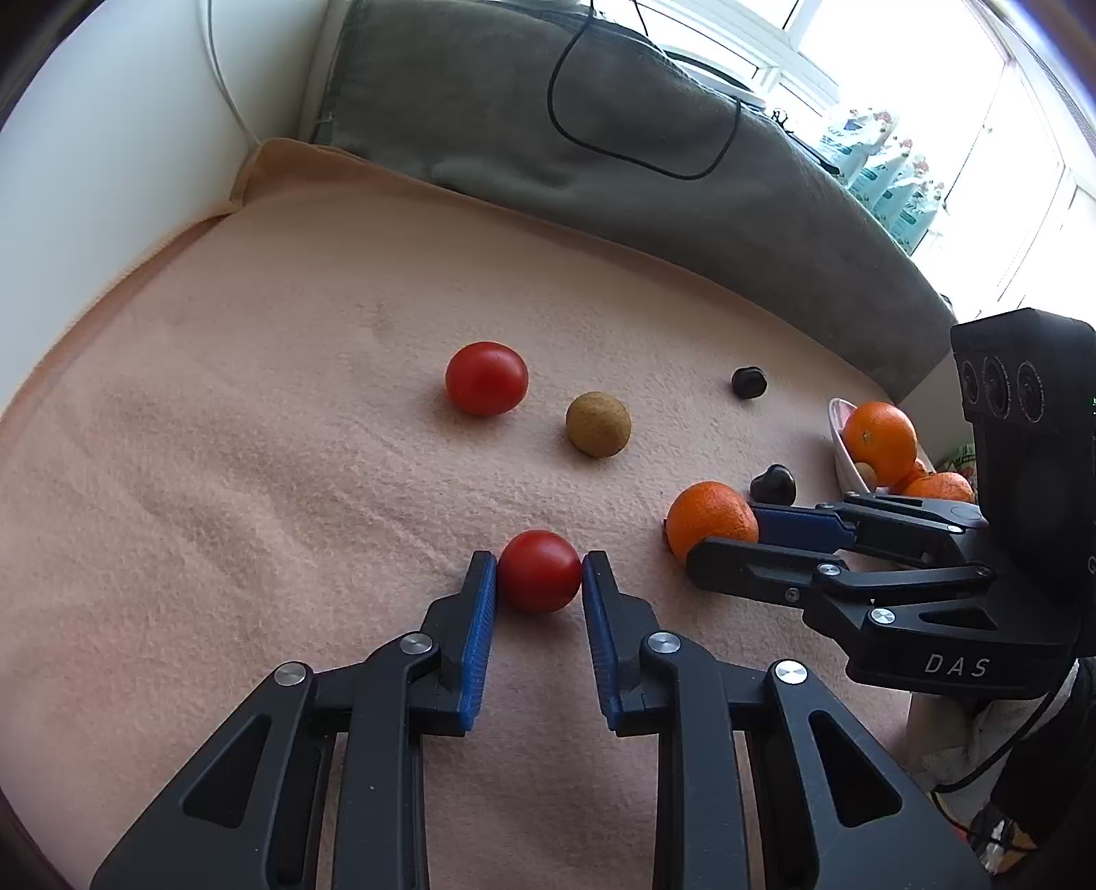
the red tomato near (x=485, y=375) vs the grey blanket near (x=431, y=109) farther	the grey blanket
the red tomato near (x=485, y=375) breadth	3 cm
